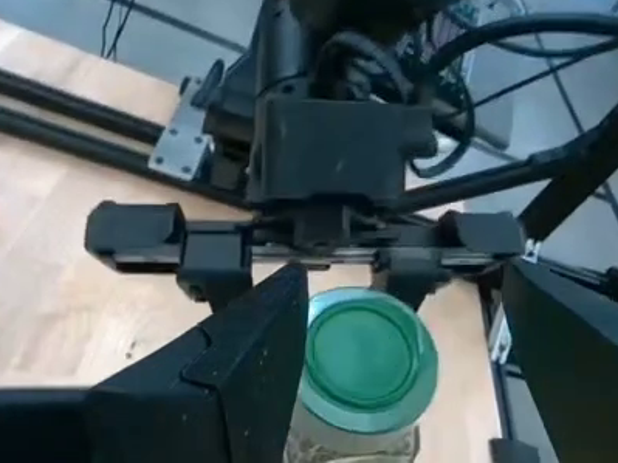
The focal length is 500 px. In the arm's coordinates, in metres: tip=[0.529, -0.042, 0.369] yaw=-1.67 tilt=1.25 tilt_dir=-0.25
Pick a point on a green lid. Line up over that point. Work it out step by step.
Green lid: pixel (364, 355)
Going straight down, the gripper lands at: (334, 363)
Gap right in the picture ≈ 0.008 m
Gap up in the picture ≈ 0.003 m
Picture right, in the arm's axes = (cos(yaw), sin(yaw)) = (cos(-1.67), sin(-1.67)) = (-0.099, -0.995)
Picture up, in the arm's axes = (-sin(yaw), cos(yaw)) = (0.995, -0.099)
Move = gap right * picture right + gap up * picture up = 0.008 * (-0.099, -0.995) + 0.003 * (0.995, -0.099) = (0.002, -0.008) m
Target = tip + move = (0.529, -0.042) + (0.002, -0.008) = (0.531, -0.050) m
Distance to move = sqrt(0.002^2 + (-0.008)^2) = 0.008 m
Already lined up (within 0.02 m)? 0.008 < 0.02, so yes
